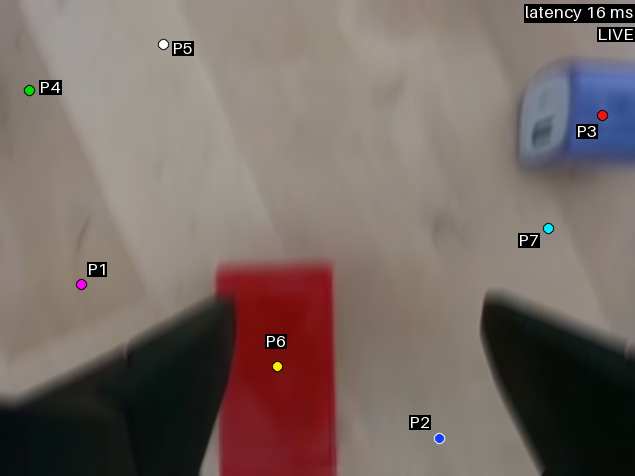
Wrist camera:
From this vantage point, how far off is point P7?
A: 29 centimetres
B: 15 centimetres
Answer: B
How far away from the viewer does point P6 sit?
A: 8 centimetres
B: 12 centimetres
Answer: B
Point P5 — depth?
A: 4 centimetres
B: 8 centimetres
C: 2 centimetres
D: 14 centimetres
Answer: D
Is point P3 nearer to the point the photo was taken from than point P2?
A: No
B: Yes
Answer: B
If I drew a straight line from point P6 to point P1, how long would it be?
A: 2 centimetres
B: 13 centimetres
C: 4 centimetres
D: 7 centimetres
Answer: D
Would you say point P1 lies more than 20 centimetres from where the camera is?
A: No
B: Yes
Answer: A
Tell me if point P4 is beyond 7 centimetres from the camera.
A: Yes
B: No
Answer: A
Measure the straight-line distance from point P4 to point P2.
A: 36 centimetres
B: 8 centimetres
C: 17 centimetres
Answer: C
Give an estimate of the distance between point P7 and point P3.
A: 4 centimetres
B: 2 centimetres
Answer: A
